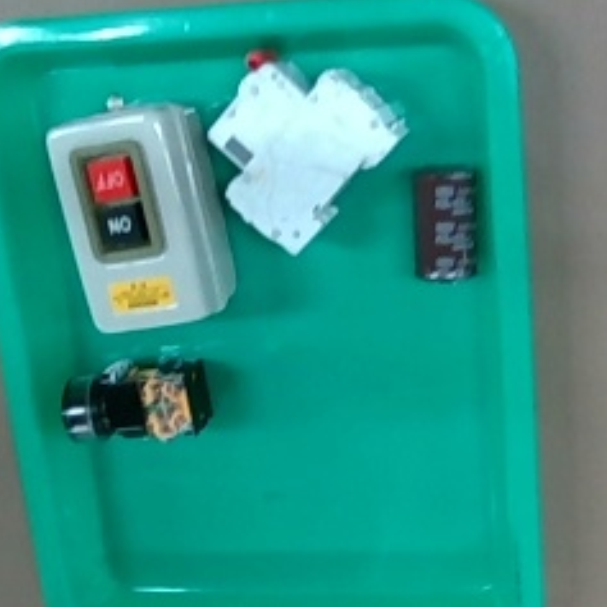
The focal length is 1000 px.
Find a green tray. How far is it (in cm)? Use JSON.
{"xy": [457, 508], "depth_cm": 51.6}
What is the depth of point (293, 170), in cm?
44.3
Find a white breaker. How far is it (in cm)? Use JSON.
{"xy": [306, 149], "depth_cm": 44.0}
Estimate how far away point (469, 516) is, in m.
0.516
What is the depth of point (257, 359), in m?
0.506
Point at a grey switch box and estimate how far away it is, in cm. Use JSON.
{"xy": [137, 213], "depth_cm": 44.0}
